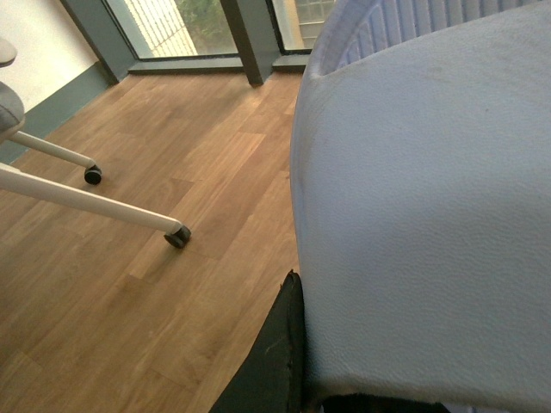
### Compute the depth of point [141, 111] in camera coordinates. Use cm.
144.8

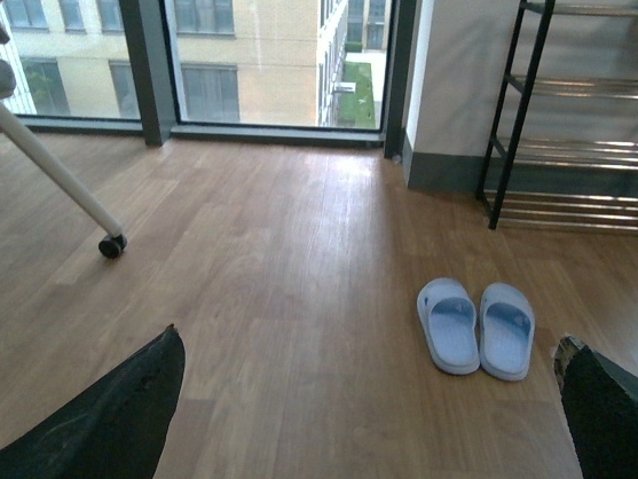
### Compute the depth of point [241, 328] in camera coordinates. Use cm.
83.1

